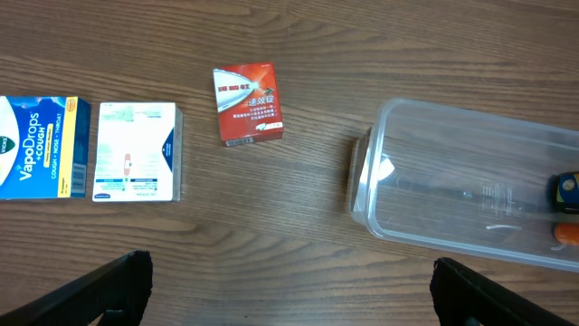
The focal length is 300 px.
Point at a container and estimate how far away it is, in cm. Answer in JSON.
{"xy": [455, 168], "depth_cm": 37.5}
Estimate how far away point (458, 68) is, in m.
0.398
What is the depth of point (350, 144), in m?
0.368
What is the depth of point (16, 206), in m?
0.324
